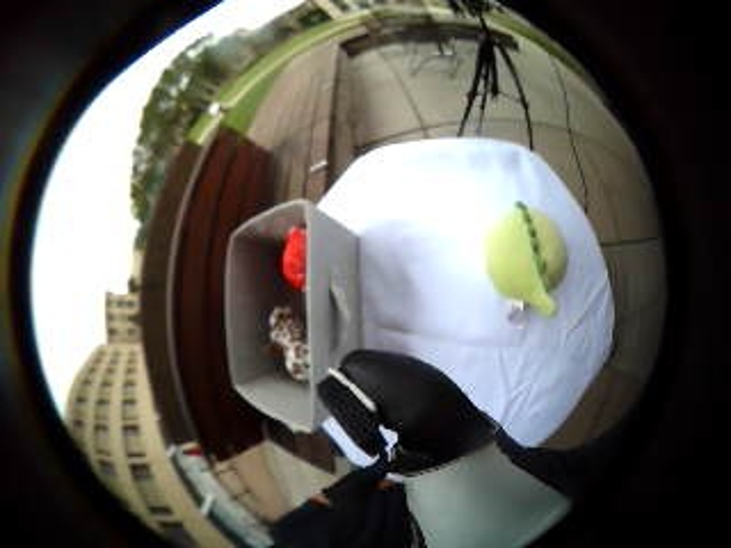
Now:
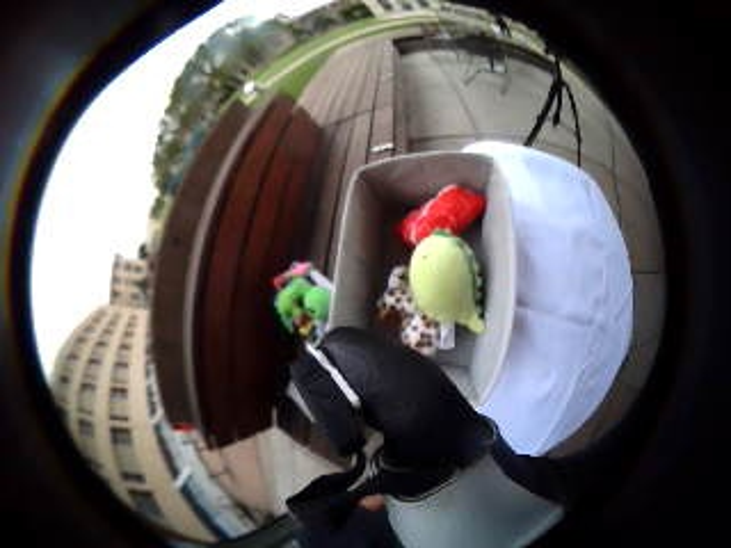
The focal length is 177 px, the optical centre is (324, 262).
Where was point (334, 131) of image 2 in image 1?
[280, 152]
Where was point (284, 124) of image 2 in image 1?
[229, 159]
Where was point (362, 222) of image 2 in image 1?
[244, 273]
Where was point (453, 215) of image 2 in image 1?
[298, 259]
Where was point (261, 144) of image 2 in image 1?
[209, 184]
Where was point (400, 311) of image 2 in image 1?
[279, 345]
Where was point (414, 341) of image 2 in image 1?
[291, 369]
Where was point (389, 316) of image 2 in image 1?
[273, 349]
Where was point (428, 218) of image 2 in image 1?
[286, 264]
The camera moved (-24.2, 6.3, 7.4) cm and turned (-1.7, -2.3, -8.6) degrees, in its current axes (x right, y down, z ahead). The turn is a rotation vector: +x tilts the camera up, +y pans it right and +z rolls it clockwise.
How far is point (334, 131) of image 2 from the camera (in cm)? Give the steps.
Same point in image 1: (280, 152)
Lens distortion: too large to triangulate
Estimated depth ≈ 116.2 cm
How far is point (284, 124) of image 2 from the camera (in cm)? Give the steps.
Same point in image 1: (229, 159)
Lens distortion: too large to triangulate
Estimated depth ≈ 97.0 cm
